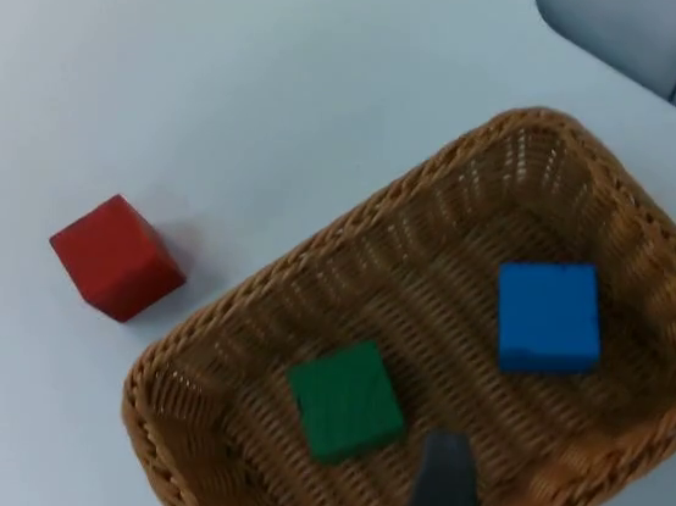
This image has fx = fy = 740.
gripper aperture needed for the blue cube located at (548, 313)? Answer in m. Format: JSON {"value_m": 0.049}
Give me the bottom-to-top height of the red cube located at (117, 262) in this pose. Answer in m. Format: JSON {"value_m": 0.050}
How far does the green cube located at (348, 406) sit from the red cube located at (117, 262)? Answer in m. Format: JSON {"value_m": 0.162}
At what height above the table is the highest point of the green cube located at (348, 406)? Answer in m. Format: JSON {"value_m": 0.064}
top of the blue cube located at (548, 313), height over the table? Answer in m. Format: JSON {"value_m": 0.064}
